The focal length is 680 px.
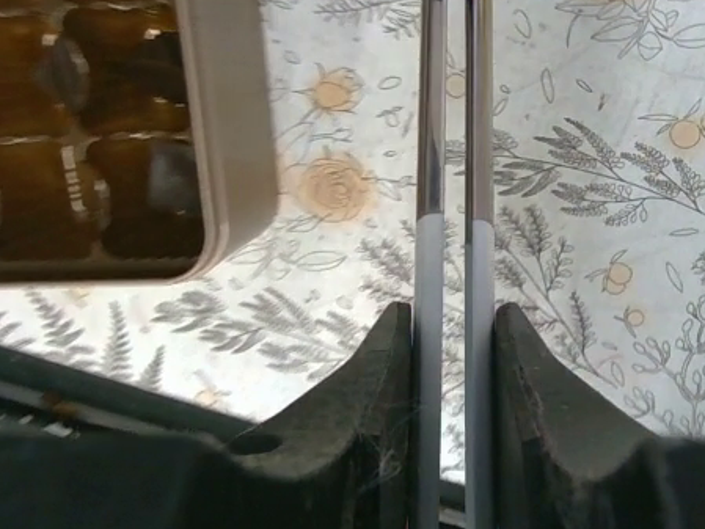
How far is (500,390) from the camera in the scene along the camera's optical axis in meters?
0.10

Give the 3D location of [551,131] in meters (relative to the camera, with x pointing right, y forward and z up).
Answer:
(0.077, 0.252, 0.051)

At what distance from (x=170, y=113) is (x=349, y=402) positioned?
19.3 cm

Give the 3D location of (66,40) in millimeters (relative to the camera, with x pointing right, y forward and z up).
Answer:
(-94, 240, 75)

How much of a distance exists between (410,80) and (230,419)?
174 mm

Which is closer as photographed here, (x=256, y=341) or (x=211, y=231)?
(x=211, y=231)

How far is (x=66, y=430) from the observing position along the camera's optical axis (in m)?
0.34

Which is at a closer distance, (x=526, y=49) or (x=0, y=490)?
(x=0, y=490)

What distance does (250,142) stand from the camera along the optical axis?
257 mm

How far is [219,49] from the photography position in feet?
0.75

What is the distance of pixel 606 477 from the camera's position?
0.04 meters

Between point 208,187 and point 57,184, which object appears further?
point 57,184

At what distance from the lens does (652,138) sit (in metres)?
0.24

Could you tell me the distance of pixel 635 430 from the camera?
0.08 m

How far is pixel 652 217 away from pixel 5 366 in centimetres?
30.1

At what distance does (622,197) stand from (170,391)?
0.710ft

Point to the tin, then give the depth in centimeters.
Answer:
[214, 57], 22.6 centimeters

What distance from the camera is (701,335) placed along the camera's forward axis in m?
0.26
